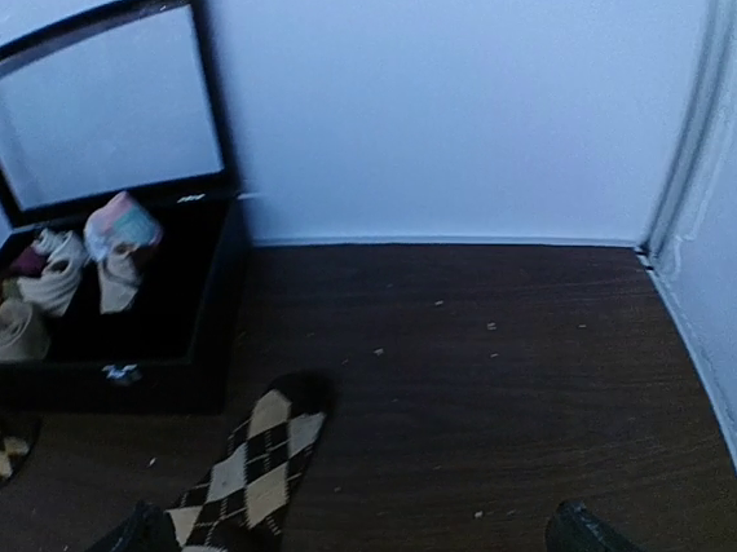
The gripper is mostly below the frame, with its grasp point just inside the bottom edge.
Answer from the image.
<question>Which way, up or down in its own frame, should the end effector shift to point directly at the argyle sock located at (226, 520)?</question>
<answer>down</answer>
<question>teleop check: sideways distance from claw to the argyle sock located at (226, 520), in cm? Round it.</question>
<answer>left: 10</answer>
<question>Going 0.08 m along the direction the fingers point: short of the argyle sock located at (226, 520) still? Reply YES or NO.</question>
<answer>YES.</answer>
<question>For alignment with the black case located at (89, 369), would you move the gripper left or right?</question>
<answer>left</answer>
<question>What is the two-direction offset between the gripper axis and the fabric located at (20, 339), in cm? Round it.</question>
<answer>left: 32 / down: 8</answer>
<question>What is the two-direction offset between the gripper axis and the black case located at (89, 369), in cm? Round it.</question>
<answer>left: 22 / down: 9</answer>
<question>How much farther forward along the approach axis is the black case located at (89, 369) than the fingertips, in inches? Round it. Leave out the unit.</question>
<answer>8</answer>
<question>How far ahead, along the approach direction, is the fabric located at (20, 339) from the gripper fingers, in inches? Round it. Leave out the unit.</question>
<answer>9</answer>
